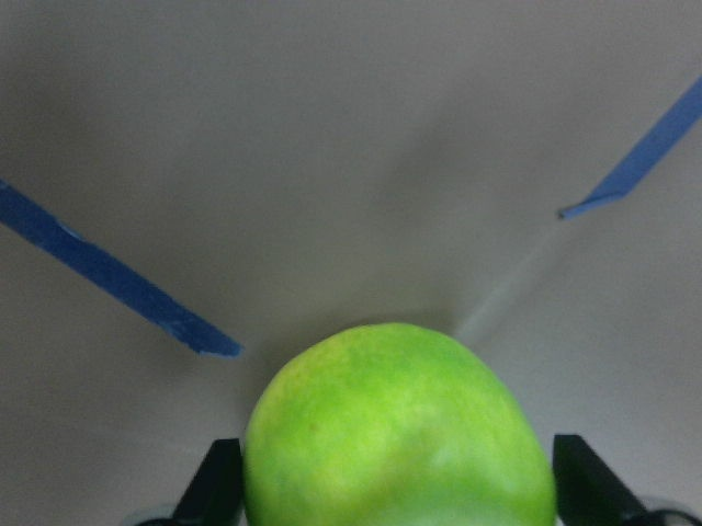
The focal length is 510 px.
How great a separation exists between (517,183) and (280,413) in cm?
9.4

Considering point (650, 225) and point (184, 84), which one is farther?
point (650, 225)

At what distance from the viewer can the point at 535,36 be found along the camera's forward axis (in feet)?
0.454

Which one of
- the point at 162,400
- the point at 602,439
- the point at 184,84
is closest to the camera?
the point at 184,84

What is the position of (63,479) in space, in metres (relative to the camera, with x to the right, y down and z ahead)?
(-0.095, 0.070, 0.163)

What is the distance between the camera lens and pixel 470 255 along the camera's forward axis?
0.513 ft

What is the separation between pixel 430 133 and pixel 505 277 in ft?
0.168

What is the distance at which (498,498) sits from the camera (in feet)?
0.413

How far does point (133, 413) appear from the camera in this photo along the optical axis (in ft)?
0.522

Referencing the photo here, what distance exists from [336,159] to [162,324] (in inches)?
2.77

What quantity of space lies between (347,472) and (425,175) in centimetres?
8.2

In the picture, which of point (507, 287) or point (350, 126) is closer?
point (350, 126)

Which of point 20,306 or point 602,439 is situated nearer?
point 20,306

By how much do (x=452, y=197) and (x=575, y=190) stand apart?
0.038 m

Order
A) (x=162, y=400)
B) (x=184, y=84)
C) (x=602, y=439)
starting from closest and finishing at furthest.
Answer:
(x=184, y=84) < (x=162, y=400) < (x=602, y=439)

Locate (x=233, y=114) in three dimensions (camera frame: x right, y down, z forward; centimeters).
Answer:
(-3.3, -3.9, 13.5)

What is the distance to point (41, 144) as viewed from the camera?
0.132m

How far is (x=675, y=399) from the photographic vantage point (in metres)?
0.184

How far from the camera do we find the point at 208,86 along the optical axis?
13.3 centimetres

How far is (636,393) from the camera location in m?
0.181

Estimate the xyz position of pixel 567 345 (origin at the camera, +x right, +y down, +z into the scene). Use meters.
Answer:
(0.069, 0.028, 0.171)

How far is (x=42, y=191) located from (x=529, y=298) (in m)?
0.144

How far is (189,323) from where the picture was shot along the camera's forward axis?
152 mm
